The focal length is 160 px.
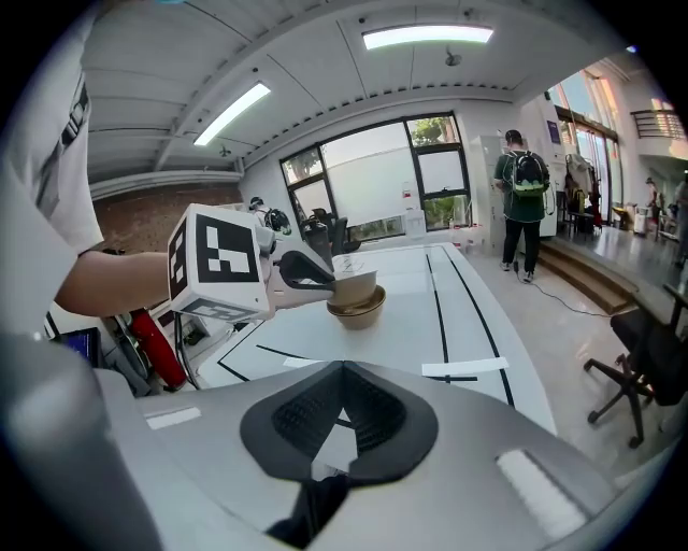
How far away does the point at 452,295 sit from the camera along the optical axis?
12.84 inches

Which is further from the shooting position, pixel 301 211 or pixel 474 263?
pixel 301 211

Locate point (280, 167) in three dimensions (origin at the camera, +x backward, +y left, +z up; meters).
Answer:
(-2.927, 1.362, 2.366)

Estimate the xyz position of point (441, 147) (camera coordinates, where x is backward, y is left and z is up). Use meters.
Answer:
(-2.194, -1.752, 2.356)

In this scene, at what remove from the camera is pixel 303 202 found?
336.1cm

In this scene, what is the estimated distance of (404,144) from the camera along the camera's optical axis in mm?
2376

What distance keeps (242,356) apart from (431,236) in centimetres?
295.8

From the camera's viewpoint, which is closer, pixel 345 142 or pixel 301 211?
pixel 345 142

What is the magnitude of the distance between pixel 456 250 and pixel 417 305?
0.400 metres

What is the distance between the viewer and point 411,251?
26.65 inches

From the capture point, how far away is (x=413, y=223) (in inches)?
92.93

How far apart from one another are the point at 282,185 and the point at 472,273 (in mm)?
3775

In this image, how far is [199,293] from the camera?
8.5cm

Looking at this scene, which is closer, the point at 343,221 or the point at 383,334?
the point at 383,334

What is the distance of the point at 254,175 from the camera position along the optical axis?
306.1 cm

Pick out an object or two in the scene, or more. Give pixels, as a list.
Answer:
- backpack (526, 173)

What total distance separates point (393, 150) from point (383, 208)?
3.728 ft

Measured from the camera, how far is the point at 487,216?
195.5 centimetres
